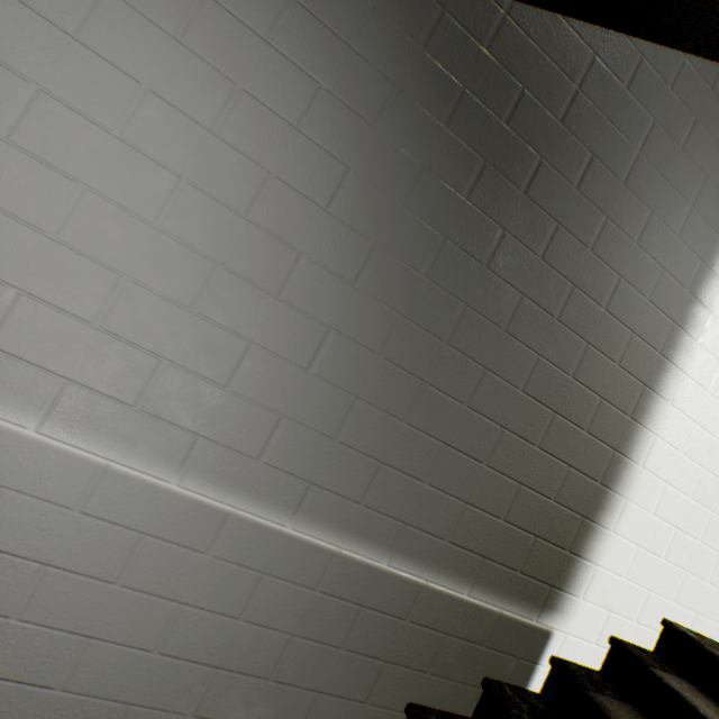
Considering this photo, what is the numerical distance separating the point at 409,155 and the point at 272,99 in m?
0.48

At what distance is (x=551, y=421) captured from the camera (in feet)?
4.99

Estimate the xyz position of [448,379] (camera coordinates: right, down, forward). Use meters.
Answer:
(0.34, 0.07, 1.36)

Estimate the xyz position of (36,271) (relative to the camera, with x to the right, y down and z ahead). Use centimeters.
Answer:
(-88, -24, 98)

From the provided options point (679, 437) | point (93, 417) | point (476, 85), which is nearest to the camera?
point (93, 417)

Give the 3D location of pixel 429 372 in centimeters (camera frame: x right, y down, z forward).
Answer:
(26, 5, 134)

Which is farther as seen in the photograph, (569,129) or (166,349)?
(569,129)

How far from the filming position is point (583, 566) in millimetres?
1631

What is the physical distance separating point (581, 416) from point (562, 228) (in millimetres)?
799

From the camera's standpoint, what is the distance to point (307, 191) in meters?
1.17

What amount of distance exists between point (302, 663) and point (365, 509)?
0.58m

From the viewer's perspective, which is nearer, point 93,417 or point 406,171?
point 93,417

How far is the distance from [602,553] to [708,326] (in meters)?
1.21

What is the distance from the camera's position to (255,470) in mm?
1180

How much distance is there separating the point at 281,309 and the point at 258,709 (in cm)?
137

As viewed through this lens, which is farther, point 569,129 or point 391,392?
point 569,129

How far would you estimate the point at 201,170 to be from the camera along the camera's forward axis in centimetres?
107

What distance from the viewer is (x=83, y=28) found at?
0.97 metres

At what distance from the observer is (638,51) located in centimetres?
152

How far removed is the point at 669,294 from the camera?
167cm

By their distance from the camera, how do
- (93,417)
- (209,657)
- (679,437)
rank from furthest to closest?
(679,437) → (209,657) → (93,417)

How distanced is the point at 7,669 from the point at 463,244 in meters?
1.93

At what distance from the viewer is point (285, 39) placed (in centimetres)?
112
